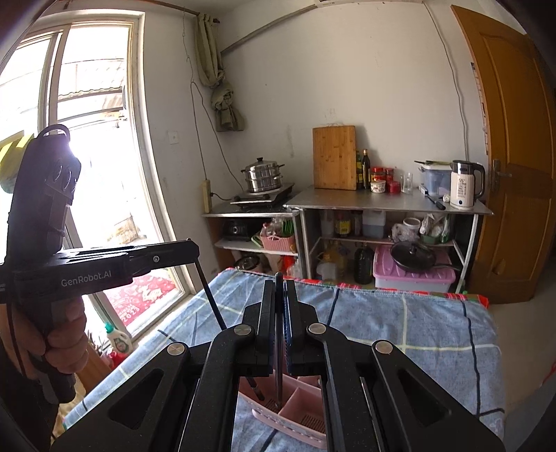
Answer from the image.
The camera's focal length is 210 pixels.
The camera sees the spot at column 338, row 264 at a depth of one hundred forty-eight centimetres.
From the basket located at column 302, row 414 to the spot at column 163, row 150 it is one hundred forty-four centimetres.
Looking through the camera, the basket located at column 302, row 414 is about twenty-three centimetres away.
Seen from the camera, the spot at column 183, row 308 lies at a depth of fifty-three centimetres.
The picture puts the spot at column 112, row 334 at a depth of eighty-eight centimetres.
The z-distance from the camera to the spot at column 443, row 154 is one hundred two centimetres.
